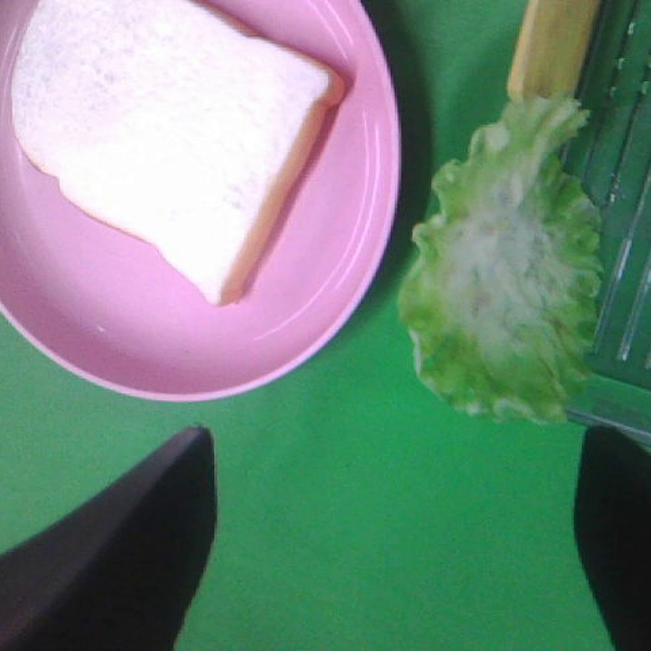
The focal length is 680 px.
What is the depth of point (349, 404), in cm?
29.6
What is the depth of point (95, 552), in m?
0.076
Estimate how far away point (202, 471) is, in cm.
11.0
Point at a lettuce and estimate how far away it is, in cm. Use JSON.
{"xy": [501, 284], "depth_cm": 22.7}
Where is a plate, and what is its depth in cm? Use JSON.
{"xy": [86, 290], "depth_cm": 31.1}
